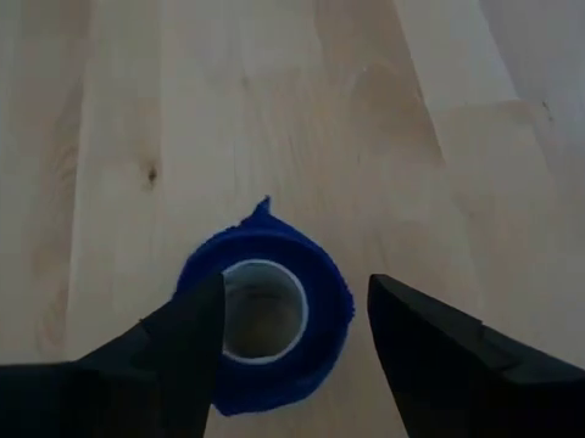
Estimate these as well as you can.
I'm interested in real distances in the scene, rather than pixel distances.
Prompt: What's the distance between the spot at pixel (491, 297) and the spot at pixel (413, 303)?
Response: ~9.2 centimetres

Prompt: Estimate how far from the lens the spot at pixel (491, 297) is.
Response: ~16.1 centimetres

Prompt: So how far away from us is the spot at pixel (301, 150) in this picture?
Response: ~18.6 centimetres

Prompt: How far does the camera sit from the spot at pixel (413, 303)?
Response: ~8.7 centimetres

